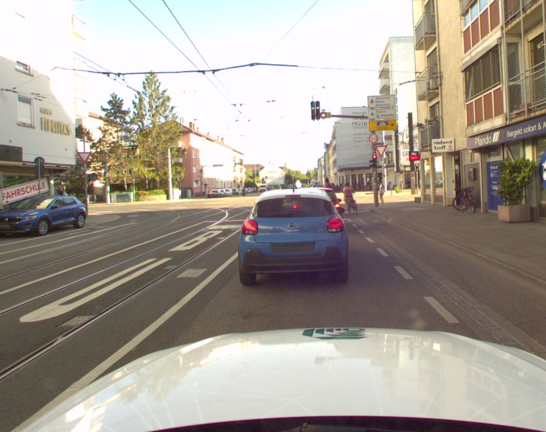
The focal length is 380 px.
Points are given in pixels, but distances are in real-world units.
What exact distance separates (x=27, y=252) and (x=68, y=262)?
3582 mm

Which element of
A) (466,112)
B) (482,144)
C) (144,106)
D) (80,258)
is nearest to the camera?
(80,258)

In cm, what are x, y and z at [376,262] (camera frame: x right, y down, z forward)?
(206, 89, 739)

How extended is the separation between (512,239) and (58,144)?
24714 millimetres

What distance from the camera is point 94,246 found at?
11796 millimetres

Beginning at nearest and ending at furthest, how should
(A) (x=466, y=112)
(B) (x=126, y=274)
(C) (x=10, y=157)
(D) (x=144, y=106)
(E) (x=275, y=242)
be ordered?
(E) (x=275, y=242) → (B) (x=126, y=274) → (A) (x=466, y=112) → (C) (x=10, y=157) → (D) (x=144, y=106)

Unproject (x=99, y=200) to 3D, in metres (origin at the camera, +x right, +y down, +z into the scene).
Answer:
(-28.43, -2.82, 69.96)

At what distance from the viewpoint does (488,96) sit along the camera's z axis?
11.6 meters

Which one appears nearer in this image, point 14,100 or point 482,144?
point 482,144

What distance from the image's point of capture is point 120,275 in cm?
754

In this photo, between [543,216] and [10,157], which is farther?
[10,157]

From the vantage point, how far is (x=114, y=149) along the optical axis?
2531 inches

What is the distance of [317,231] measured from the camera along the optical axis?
5.74 m

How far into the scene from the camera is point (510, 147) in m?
11.7

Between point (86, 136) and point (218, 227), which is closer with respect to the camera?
point (218, 227)

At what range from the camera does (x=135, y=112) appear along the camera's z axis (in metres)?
61.9

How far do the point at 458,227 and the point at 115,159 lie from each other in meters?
62.7

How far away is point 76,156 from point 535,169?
25.1 m

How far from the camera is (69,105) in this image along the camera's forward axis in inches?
1003

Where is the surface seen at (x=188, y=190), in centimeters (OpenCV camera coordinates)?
(-1394, -466, 6964)

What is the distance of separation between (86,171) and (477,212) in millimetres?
66915

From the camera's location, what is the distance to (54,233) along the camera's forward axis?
1790 centimetres

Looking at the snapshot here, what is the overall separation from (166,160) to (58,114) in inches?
1581
